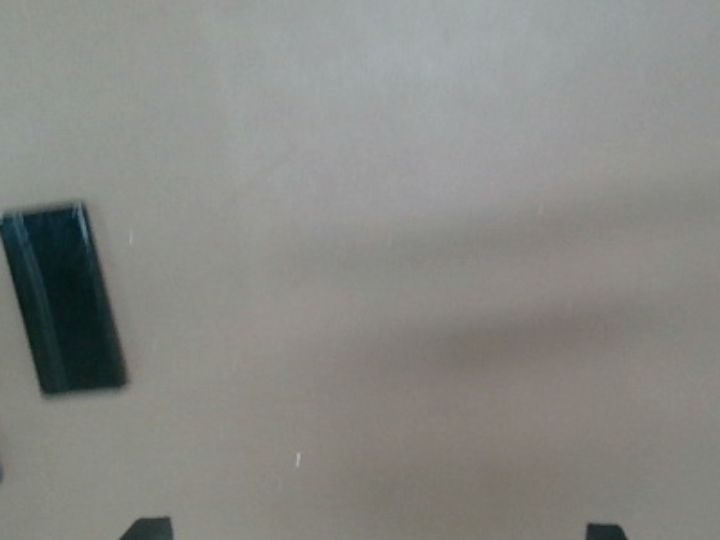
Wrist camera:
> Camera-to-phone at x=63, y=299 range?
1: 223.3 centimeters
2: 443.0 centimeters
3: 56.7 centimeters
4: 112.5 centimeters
3: 56.7 centimeters
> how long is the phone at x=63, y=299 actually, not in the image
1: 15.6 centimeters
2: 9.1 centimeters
1: 15.6 centimeters
